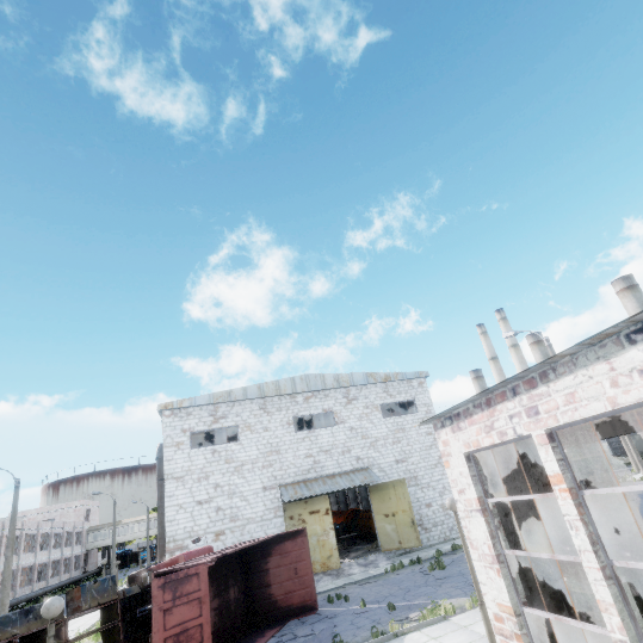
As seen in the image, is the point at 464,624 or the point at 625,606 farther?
the point at 464,624

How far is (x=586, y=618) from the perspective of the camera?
610 centimetres

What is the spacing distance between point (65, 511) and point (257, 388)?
205 ft

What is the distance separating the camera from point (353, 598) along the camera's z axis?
51.8ft

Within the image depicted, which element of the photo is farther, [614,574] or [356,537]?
[356,537]

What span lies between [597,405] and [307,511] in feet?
70.3

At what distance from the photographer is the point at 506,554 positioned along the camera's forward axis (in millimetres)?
5862

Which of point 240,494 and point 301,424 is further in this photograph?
point 301,424

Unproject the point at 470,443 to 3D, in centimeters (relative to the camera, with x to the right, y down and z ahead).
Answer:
(256, 212, 632)

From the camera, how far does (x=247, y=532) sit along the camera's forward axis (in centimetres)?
2186

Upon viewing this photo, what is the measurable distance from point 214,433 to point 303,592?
1941cm

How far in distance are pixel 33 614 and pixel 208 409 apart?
42.2 feet

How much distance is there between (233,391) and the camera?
25165 mm

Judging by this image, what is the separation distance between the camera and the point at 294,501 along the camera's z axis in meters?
23.1

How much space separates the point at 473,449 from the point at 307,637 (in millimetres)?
10886

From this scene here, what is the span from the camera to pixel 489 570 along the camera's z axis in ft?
19.7

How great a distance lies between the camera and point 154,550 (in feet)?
263

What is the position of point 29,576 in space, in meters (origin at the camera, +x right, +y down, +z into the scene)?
(-35.29, 31.27, 47.28)

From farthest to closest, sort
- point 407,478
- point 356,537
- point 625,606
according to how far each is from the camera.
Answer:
point 356,537 > point 407,478 > point 625,606

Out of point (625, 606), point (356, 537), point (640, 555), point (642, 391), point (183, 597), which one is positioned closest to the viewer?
point (642, 391)

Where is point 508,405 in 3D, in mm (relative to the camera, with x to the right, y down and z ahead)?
(2767, 1262, 5430)

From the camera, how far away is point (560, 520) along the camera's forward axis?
680 cm

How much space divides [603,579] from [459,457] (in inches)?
105
